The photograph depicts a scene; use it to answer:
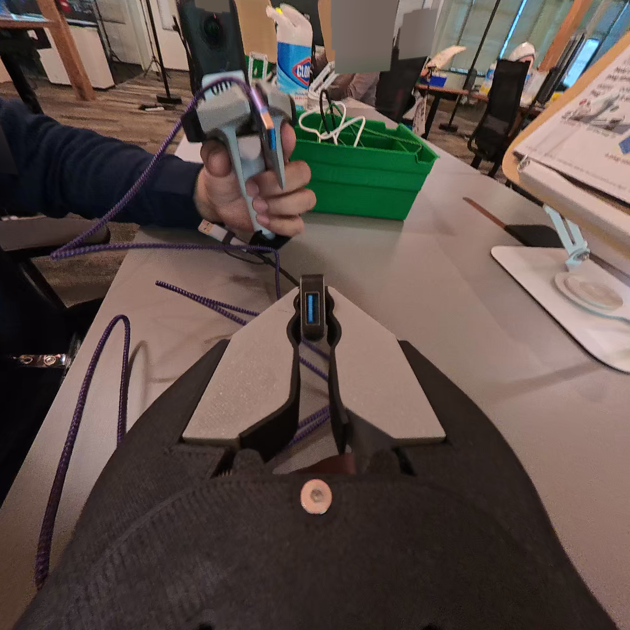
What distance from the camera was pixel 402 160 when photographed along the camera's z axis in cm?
37.1

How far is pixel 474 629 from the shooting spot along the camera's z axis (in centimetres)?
3.6

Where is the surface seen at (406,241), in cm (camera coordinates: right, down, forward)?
(13.8, -11.2, 40.1)

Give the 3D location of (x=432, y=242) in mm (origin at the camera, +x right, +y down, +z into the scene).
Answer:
(182, -111, 408)

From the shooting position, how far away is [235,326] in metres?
0.249

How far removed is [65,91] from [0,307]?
20.661 ft

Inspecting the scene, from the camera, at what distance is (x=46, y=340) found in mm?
292

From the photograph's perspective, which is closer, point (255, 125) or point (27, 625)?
point (27, 625)

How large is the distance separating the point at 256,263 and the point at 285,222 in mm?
81

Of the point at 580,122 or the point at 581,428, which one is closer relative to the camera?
the point at 581,428

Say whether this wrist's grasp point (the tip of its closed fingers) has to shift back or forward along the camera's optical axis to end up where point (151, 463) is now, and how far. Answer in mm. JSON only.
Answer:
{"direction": "back", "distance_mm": 94}

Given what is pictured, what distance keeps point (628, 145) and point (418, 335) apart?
261 millimetres

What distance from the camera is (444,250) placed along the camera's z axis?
39.5 centimetres

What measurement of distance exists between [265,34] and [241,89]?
1.780m

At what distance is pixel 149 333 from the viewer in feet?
0.763

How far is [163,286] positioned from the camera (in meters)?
0.258

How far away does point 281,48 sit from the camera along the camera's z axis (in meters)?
0.615

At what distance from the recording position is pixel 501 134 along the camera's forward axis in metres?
2.252

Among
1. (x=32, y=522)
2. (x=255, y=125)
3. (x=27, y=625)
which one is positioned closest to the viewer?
(x=27, y=625)

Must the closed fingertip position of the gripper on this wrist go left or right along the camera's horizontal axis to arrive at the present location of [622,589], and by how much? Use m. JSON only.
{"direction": "right", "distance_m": 0.173}

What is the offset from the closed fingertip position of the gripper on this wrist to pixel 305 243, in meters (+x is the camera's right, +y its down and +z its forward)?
(-0.013, -0.084, 0.212)

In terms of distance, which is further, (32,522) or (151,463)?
(32,522)

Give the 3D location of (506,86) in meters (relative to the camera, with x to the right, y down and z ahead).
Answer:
(1.552, -1.850, 2.139)

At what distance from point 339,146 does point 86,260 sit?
1.698 metres

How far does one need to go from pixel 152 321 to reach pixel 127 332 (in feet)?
0.077

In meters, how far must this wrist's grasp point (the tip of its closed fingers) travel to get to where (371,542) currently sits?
0.121

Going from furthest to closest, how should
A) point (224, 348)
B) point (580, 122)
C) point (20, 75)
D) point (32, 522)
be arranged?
point (20, 75), point (580, 122), point (32, 522), point (224, 348)
